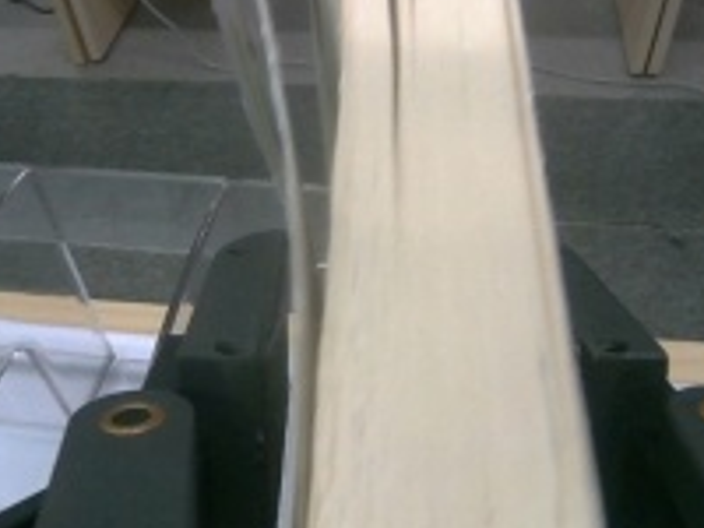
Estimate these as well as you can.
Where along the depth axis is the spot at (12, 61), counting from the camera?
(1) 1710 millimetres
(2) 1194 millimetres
1
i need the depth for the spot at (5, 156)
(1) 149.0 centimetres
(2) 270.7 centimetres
1
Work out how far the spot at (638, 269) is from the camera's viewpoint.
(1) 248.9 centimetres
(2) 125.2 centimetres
2
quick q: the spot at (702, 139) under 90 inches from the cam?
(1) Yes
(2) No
1
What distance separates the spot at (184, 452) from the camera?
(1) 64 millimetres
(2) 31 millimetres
1
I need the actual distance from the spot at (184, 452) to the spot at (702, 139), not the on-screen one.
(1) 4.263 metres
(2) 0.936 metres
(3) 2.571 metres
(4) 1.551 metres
4
